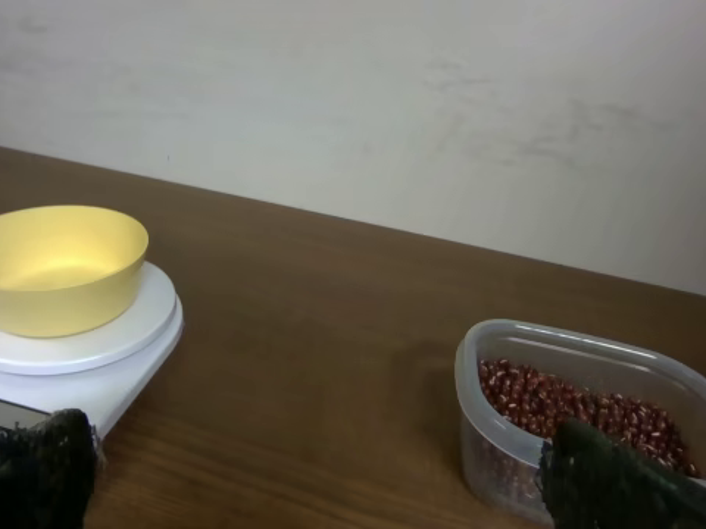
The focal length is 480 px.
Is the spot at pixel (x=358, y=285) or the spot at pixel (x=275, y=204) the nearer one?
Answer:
spot at pixel (x=358, y=285)
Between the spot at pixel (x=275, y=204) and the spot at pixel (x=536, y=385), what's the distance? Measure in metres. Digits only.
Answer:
0.424
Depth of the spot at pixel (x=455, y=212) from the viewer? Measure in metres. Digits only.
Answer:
0.611
